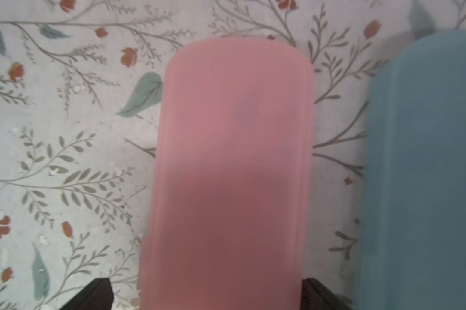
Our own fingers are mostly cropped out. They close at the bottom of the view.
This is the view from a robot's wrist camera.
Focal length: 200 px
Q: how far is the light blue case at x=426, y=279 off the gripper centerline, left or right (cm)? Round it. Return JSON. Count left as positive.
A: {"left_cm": -11}
